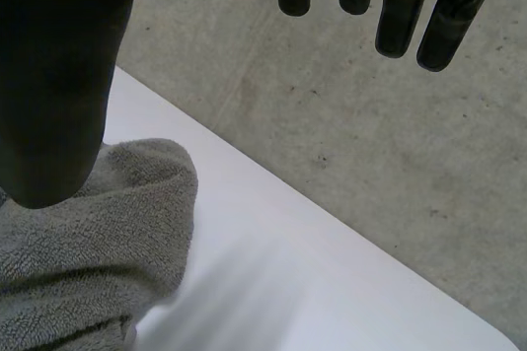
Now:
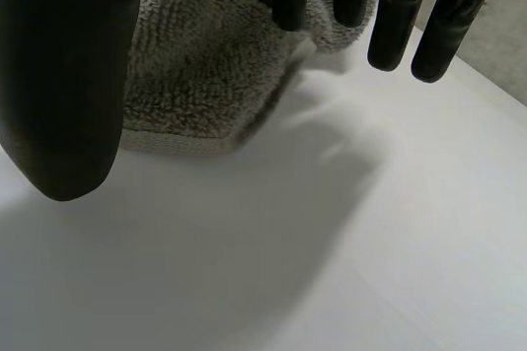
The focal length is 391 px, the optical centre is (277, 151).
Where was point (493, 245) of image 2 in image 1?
out of view
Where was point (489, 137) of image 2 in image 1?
[301, 316]
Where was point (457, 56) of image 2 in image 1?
[311, 199]
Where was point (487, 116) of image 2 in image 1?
[311, 283]
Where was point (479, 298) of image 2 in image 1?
out of view
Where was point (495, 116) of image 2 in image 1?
[322, 277]
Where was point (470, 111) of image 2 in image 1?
[293, 286]
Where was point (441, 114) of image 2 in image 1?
[256, 309]
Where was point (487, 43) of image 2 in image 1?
[331, 190]
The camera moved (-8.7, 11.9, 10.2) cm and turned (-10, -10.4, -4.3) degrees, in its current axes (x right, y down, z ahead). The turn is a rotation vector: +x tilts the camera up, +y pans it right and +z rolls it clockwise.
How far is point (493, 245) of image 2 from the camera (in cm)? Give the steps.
Match in image 1: out of view, so can't triangulate
Estimated depth ≈ 18.9 cm
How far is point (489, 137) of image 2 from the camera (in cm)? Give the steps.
Match in image 1: (301, 316)
Lens distortion: small
With the camera's turn undone = (301, 316) rotated by (10, 10.4, 4.3) degrees = (361, 247)
Shift in x = 361 - 489 = -128 px
Pixels from centre = 361 - 277 = 84 px
Depth = (focal length · move right - pixels from centre · move ahead) / shift = (391 · (-8.7) - 84 · 10.2) / (-128) = (-3401.7 - 856.8) / (-128) = -4258.5 / (-128) = 33.3 cm
